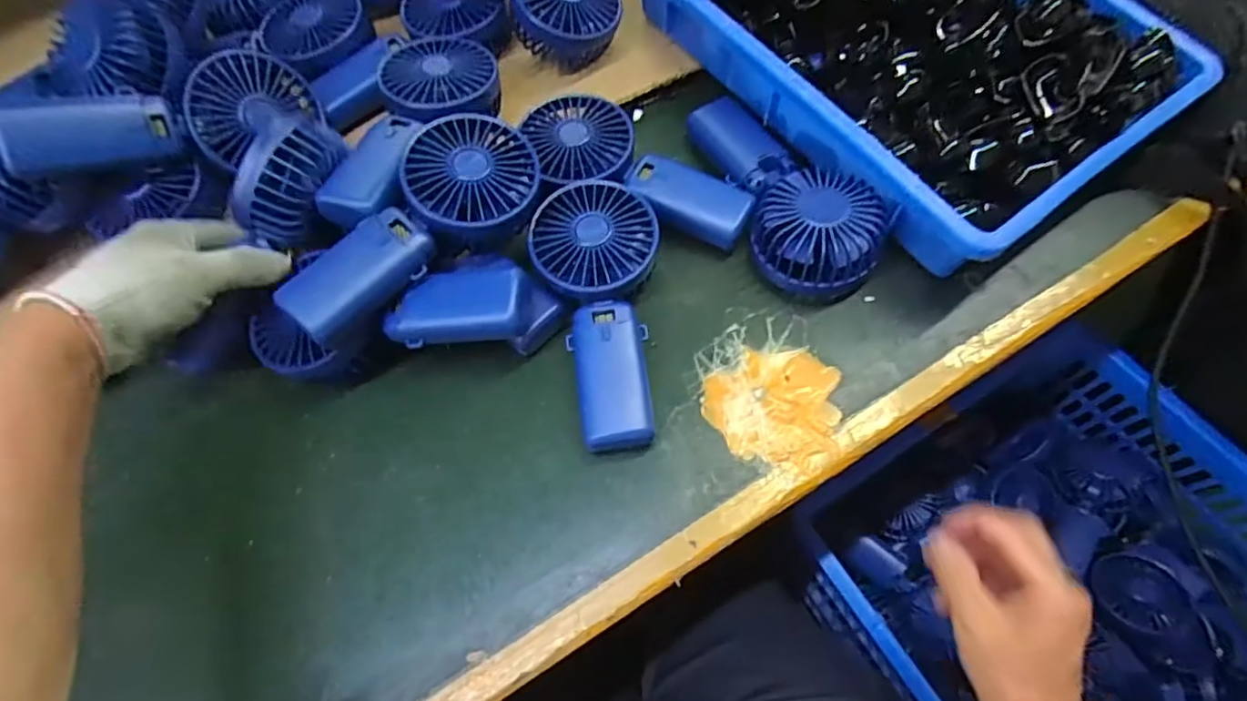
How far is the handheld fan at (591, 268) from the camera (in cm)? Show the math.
Edge pixels: (594, 178), (592, 453)
Real size ≈ 18.4 cm
Size in the image = sqrt((594 - 592)^2 + (453 - 178)^2) = 275 px
Focal length ≈ 600 px
Distance = focal length * real size / size in the image = 600 * 18.4 / 275 = 40.1 cm
